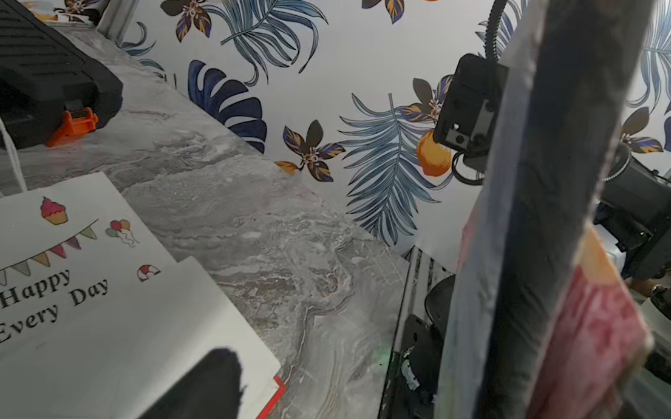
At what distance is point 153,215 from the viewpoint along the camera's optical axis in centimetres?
54.5

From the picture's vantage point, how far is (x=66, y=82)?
513 mm

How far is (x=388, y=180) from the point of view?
0.814m

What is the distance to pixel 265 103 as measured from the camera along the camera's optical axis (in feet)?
2.780

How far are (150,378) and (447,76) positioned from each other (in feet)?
1.938

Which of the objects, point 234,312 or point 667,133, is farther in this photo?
point 667,133

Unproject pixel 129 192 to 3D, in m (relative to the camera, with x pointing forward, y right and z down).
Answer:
(0.555, -0.242, -0.026)

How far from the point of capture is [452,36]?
679 millimetres

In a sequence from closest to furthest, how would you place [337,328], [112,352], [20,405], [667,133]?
[20,405], [112,352], [337,328], [667,133]

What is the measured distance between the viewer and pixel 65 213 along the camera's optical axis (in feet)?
1.452

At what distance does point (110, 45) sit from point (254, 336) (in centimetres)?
62.1

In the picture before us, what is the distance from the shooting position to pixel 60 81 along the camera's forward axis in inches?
20.03

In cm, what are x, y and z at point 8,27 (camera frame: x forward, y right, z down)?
(53.2, -37.6, -20.4)

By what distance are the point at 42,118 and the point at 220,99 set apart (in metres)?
0.402

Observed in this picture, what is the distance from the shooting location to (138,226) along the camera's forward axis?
1.573 ft

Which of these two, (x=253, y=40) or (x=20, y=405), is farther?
(x=253, y=40)

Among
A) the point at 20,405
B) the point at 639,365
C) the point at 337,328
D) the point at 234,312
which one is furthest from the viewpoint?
the point at 337,328

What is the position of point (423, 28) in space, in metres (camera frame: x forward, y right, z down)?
(0.691, 0.160, -0.309)

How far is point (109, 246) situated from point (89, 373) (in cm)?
13.1

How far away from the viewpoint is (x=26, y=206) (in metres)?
0.423

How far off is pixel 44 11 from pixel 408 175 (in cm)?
69.3

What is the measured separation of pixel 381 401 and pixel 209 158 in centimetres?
42.3

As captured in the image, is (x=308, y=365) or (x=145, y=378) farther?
(x=308, y=365)
